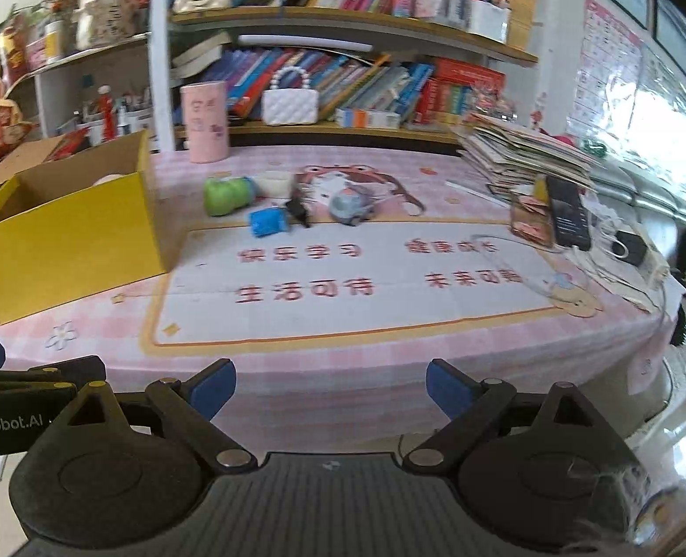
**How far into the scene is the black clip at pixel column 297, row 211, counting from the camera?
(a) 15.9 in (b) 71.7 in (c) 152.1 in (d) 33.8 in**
a

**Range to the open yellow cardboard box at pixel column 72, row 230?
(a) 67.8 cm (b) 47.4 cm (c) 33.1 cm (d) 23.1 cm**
d

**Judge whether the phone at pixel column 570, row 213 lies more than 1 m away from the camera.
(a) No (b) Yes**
a

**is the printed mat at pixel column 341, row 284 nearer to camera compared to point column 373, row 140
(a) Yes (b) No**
a

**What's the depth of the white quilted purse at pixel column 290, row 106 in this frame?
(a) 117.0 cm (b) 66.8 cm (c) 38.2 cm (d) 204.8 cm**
b

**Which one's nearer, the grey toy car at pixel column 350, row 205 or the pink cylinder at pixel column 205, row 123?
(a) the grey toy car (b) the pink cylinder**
a

